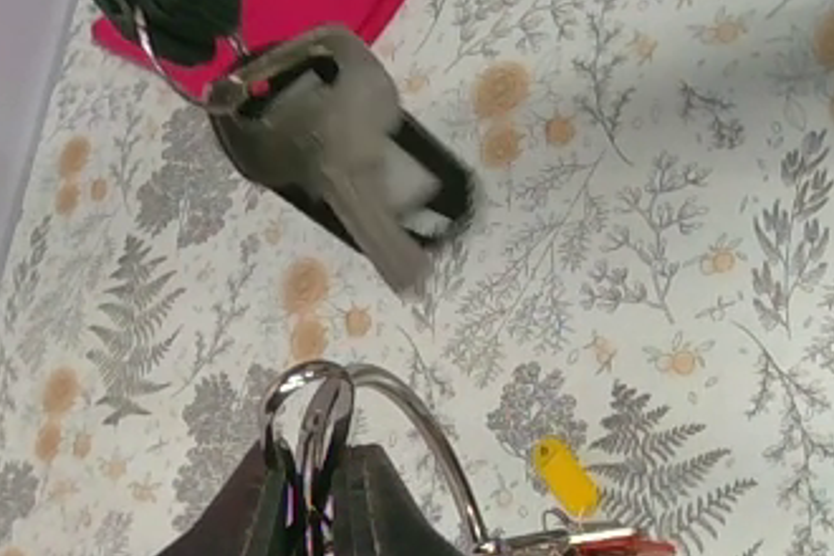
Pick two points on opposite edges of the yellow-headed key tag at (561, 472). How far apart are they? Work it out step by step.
True size ≈ 4.5 cm
Endpoints: (541, 443), (590, 511)
Size in the image = sqrt((590 - 541)^2 + (511 - 443)^2) = 84 px
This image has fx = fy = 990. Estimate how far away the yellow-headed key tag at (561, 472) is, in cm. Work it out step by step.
Depth = focal length * true size / size in the image = 990 * 4.5 / 84 = 53.0 cm
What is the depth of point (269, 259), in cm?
69.9
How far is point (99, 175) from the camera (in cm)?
83.1
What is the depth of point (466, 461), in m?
0.57
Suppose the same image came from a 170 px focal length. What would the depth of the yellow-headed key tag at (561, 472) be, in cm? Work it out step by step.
Depth = focal length * true size / size in the image = 170 * 4.5 / 84 = 9.1 cm
